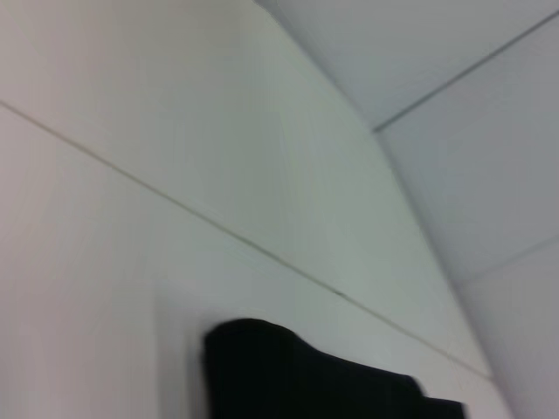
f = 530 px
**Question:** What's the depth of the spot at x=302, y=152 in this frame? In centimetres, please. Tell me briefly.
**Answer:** 65 cm.

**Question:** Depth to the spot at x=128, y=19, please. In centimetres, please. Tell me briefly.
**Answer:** It's 45 cm away.

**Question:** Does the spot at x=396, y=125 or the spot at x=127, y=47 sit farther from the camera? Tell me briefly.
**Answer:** The spot at x=396, y=125 is further.

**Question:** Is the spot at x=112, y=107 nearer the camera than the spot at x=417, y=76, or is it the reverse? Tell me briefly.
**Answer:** The spot at x=112, y=107 is closest.

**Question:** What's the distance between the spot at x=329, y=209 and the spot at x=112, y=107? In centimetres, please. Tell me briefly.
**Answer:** The distance is about 32 cm.

